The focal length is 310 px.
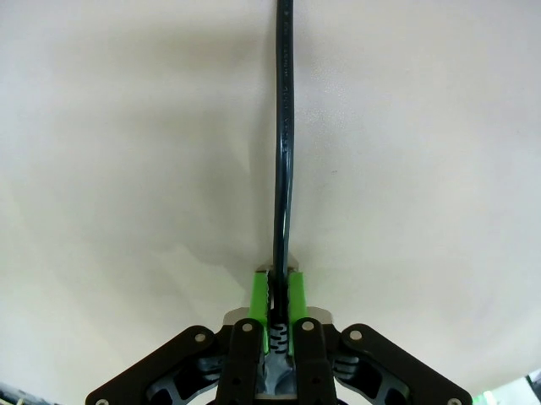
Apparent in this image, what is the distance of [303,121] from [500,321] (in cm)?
24.1

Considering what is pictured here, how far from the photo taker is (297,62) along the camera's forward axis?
0.114 meters

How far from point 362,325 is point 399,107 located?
94mm

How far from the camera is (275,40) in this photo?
0.108m

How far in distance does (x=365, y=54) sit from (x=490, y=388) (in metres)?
0.403

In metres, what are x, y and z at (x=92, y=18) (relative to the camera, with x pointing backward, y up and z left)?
(-0.097, 0.081, 0.076)

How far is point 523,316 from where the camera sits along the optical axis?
20.6 cm

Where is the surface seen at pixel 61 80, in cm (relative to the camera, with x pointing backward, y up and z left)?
(-10.6, 5.8, 9.4)

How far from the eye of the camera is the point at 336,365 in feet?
0.313

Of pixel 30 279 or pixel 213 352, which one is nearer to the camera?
pixel 213 352

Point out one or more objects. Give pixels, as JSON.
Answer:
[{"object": "cable", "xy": [283, 126]}]

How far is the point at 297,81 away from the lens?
0.117 m

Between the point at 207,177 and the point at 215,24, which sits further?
the point at 207,177

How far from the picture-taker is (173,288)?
154 millimetres

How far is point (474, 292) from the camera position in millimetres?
179

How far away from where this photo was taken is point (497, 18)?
0.105 meters

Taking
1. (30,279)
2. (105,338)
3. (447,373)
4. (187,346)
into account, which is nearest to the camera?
(187,346)

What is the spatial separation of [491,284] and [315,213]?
0.154m
